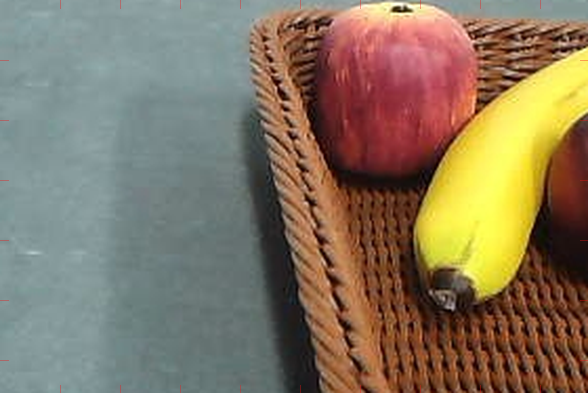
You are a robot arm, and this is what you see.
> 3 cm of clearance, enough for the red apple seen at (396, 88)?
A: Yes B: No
B
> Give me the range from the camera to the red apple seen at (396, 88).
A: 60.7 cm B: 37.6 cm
B
